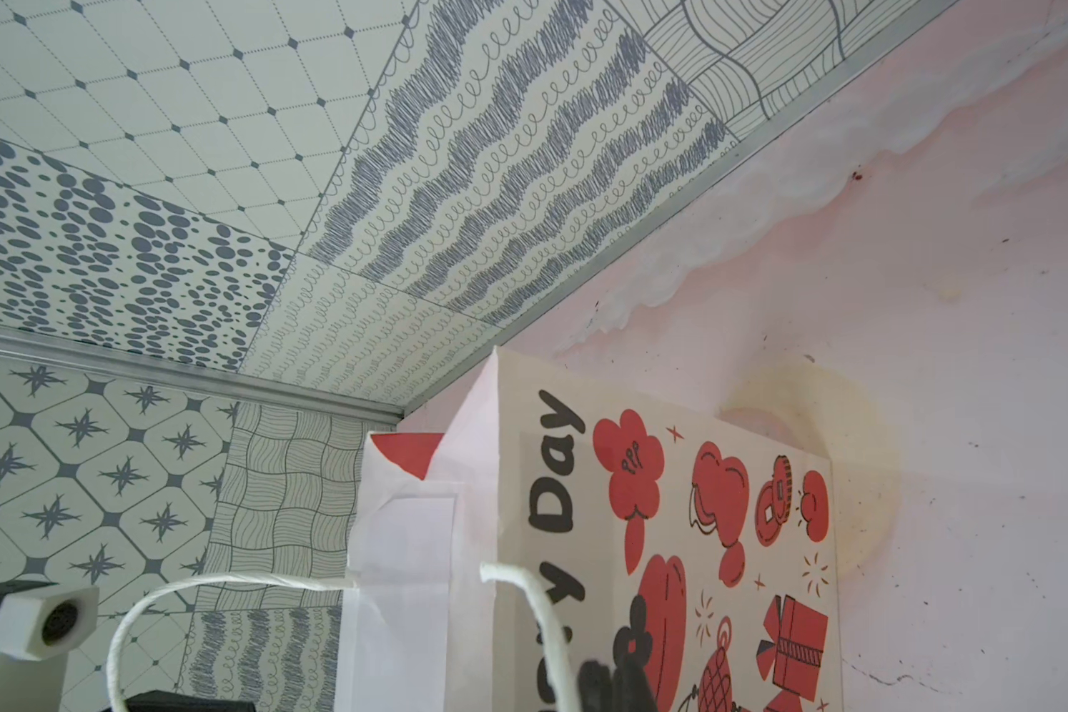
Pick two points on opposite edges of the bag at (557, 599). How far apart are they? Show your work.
True size ≈ 27.2 cm
Edge pixels: (347, 599), (836, 599)
Size in the image = 836 - 347 = 489 px
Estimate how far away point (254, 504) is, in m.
0.792
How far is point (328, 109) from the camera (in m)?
0.398
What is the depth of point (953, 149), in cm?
30.7
